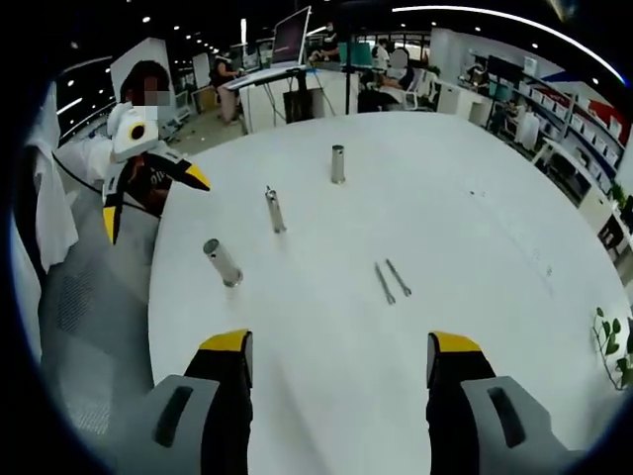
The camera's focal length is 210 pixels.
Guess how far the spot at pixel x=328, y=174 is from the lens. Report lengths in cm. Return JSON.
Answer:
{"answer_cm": 37}
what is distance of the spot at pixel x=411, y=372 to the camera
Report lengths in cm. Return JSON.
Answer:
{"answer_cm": 16}
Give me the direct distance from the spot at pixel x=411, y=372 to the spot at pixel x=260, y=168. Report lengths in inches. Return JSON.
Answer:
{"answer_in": 17}
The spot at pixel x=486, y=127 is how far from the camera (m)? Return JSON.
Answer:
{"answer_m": 2.49}
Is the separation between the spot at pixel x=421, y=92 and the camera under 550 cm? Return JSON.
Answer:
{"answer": true}
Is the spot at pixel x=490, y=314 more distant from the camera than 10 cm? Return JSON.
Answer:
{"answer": true}
